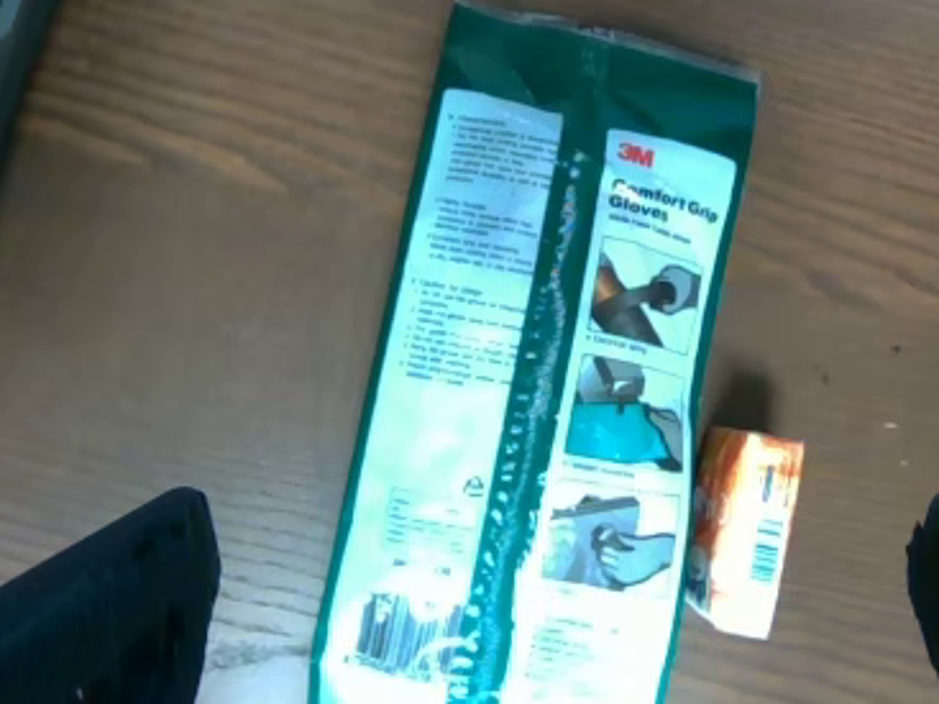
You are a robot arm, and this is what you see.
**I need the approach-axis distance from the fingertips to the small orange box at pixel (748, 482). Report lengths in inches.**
7.0 inches

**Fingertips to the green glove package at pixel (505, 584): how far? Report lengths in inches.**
9.3 inches

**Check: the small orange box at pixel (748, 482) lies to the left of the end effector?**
Nope

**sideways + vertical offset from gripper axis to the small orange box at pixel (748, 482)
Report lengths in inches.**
Right by 2.9 inches and down by 6.0 inches

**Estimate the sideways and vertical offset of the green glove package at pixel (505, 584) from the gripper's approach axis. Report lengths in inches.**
Left by 0.8 inches and down by 7.1 inches

